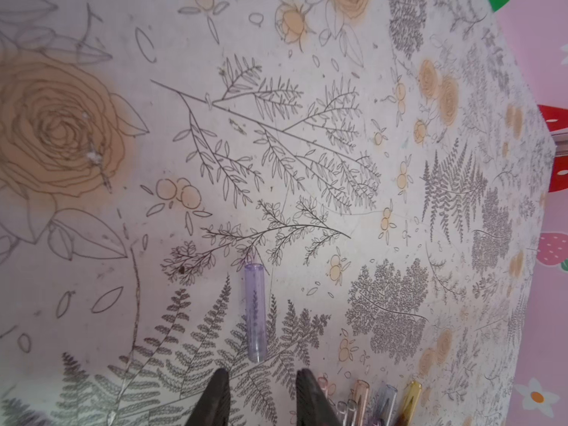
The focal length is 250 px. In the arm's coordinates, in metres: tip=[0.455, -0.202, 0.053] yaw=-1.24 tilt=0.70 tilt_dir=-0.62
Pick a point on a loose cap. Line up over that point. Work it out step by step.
Loose cap: at (255, 311)
Spot straight below the gripper: (223, 338)
Error right in the picture ~ 0.016 m
Error up in the picture ~ 0.010 m
Picture right, in the arm's axes = (cos(yaw), sin(yaw)) = (cos(-1.24), sin(-1.24)) = (0.325, -0.946)
Picture up, in the arm's axes = (-sin(yaw), cos(yaw)) = (0.946, 0.325)
Move = error right * picture right + error up * picture up = 0.016 * (0.325, -0.946) + 0.010 * (0.946, 0.325) = (0.015, -0.012) m
New position = tip + move = (0.455, -0.202) + (0.015, -0.012) = (0.470, -0.214) m
Distance to move = sqrt(0.015**2 + (-0.012)**2) = 0.019 m
Lined up already (within 0.02 m)? 0.019 < 0.02, so yes
